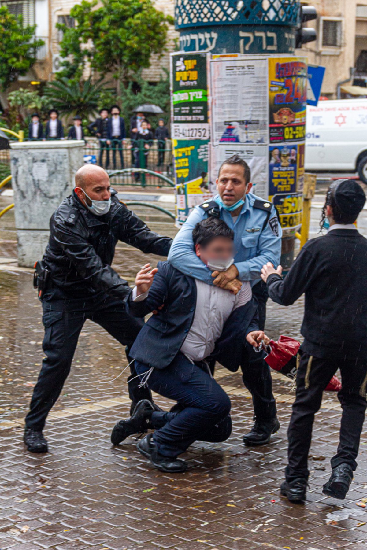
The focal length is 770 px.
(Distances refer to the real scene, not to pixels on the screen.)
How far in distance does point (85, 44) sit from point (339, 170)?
598 inches

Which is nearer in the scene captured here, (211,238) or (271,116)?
(211,238)

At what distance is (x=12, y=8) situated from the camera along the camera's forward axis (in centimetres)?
3462

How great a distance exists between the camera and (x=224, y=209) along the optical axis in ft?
15.7

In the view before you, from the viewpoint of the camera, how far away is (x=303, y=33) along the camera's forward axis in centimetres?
873

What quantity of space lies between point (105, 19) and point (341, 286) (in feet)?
84.4

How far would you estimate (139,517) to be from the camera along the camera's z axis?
388 cm

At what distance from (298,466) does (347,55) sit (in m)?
32.7

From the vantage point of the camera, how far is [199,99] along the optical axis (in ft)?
23.9

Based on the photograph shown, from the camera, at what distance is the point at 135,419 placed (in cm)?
471

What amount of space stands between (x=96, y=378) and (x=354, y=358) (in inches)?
111

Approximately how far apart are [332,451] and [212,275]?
4.44ft

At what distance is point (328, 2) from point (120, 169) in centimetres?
1753

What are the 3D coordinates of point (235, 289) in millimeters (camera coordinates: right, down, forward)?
(299, 82, 4453)

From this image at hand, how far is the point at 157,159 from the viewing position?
19.7m

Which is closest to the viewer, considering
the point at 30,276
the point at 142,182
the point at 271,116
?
the point at 271,116

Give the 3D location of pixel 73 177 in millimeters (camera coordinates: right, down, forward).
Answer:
(-1452, -1296, 10156)

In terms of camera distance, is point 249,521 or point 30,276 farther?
point 30,276

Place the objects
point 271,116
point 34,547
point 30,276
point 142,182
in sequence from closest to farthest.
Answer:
1. point 34,547
2. point 271,116
3. point 30,276
4. point 142,182

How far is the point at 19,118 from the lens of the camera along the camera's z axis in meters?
29.1

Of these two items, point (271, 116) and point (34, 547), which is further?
point (271, 116)

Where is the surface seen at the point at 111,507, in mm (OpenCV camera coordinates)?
(-374, 1211, 3984)

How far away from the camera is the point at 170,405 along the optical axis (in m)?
5.57
